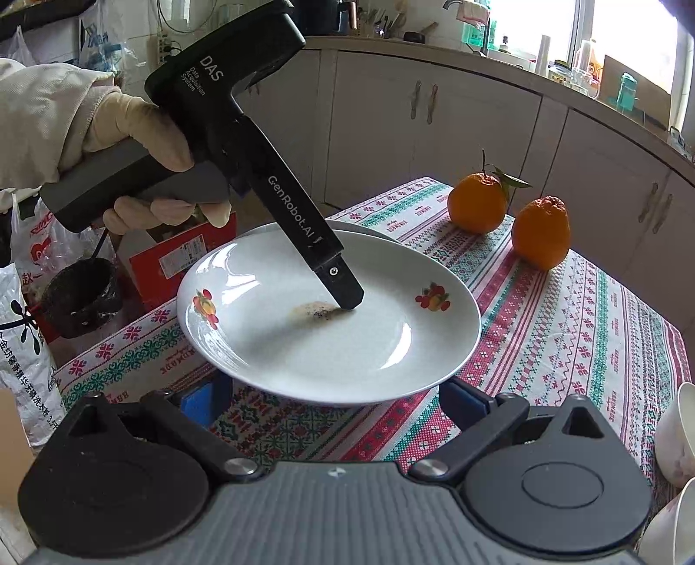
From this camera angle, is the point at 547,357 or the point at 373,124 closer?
the point at 547,357

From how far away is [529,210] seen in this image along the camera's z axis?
33.0 centimetres

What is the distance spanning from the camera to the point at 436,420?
0.200 meters

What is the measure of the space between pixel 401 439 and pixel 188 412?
0.462 ft

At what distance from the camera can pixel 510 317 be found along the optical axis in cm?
28.4

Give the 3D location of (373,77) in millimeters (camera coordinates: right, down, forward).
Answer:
(132, -778, 946)

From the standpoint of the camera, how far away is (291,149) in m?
1.354

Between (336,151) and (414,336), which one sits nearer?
(414,336)

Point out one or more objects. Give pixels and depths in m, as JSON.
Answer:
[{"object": "red box", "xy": [173, 260], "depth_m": 0.714}, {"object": "plate", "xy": [376, 326], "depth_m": 0.170}]

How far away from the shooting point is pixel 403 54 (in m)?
0.822

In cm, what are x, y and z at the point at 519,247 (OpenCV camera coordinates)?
(22.6, -6.2, 35.1)

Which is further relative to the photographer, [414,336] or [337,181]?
[337,181]

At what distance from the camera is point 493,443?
0.213 feet

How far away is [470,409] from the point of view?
10.1cm

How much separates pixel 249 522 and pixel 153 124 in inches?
7.00

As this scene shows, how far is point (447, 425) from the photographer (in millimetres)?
198

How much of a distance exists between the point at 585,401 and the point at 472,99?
40.78 inches

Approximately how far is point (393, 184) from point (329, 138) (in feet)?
1.082
